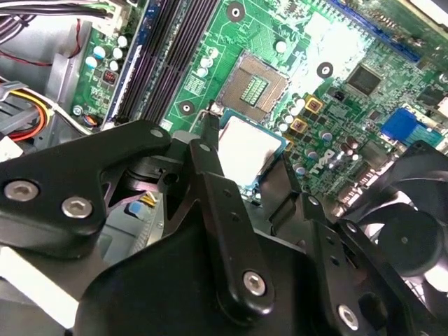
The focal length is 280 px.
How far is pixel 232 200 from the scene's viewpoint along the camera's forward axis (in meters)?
0.084

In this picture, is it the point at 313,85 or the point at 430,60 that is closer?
the point at 430,60

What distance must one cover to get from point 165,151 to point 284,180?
2.42 inches

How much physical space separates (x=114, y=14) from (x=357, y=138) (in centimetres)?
19.6

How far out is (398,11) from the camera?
126 millimetres

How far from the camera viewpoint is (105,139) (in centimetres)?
9.0

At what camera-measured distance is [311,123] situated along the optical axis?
21.9cm

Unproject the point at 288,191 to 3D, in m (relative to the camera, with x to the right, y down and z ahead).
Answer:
(0.030, 0.012, 0.128)

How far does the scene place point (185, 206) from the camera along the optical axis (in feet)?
0.317

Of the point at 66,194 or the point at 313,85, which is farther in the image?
the point at 313,85

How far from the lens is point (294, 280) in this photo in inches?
3.08

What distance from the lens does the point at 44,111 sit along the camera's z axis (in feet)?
0.641

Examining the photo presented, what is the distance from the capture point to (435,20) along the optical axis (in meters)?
0.119

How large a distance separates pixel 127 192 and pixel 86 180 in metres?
0.032

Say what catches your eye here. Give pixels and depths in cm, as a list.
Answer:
- cpu (248, 149): 14.8 cm
- black fan (413, 245): 14.4 cm

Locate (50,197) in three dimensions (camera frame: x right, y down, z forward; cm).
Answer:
(-4.0, 0.7, 6.3)

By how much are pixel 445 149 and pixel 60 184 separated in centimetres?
23.3

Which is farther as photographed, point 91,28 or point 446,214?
point 91,28
